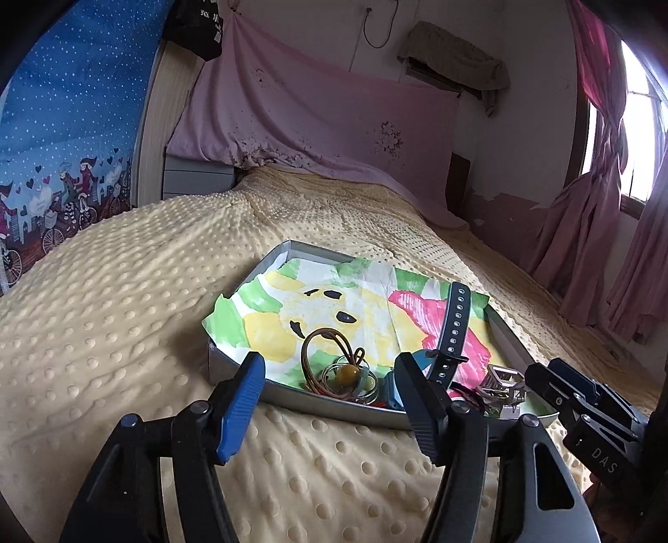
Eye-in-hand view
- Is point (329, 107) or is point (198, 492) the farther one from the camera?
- point (329, 107)
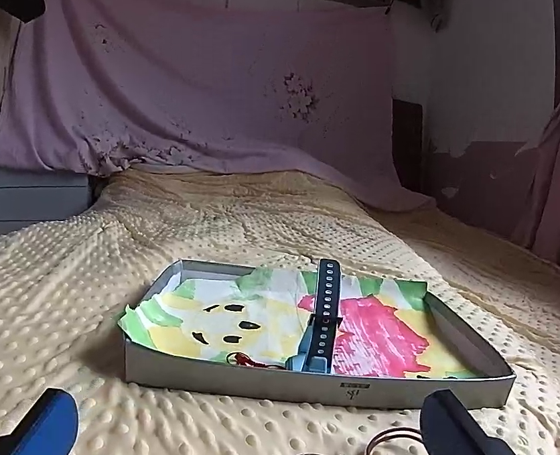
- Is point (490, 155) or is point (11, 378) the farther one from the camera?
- point (490, 155)
